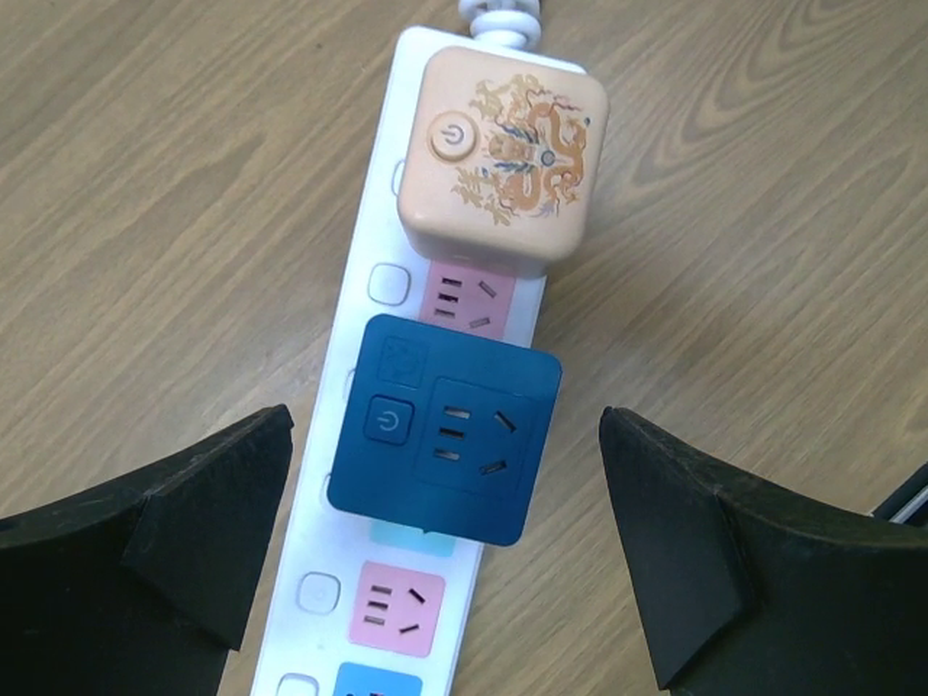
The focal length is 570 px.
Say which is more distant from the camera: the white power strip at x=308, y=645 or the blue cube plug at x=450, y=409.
white power strip
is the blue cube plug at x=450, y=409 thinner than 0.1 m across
yes
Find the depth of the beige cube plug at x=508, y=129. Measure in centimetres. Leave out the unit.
16.3
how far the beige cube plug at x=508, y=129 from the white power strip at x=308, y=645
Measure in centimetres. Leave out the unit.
20.4
